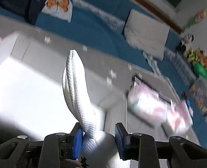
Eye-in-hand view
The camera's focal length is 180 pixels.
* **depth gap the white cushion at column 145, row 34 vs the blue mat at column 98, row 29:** 0.31 m
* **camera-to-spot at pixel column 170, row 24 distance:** 2.59 m
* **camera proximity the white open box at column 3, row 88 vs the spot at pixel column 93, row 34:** the white open box at column 3, row 88
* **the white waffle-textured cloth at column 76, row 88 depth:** 0.13 m
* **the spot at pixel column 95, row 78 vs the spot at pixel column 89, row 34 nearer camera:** the spot at pixel column 95, row 78
